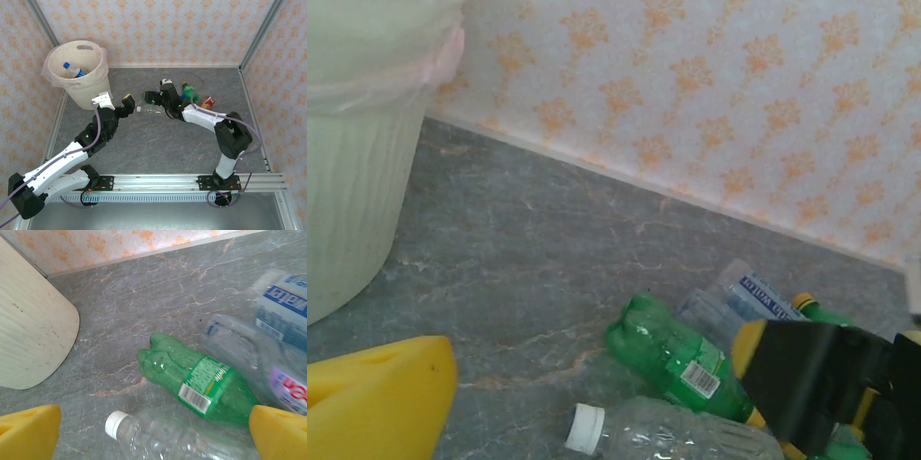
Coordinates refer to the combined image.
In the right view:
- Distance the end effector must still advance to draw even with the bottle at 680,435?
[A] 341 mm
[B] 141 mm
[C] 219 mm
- B
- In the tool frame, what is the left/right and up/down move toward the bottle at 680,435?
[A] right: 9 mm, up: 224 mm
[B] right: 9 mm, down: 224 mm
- B
